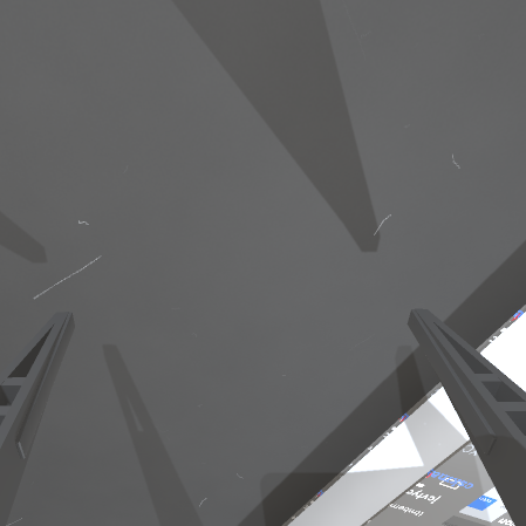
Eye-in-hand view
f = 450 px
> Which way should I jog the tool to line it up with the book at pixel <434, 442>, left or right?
right
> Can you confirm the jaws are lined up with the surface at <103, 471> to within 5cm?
no
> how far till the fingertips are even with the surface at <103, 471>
about 18mm
